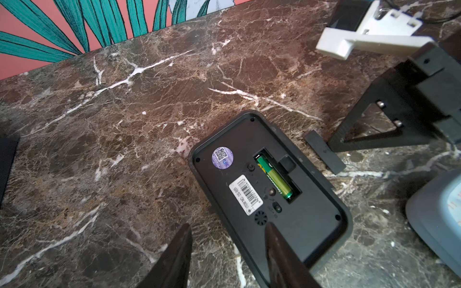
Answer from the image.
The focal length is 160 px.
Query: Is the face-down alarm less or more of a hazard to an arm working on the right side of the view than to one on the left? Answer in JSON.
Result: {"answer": "more"}
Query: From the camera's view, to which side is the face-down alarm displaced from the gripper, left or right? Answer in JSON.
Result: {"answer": "right"}
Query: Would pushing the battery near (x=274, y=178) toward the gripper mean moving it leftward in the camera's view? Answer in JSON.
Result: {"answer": "yes"}
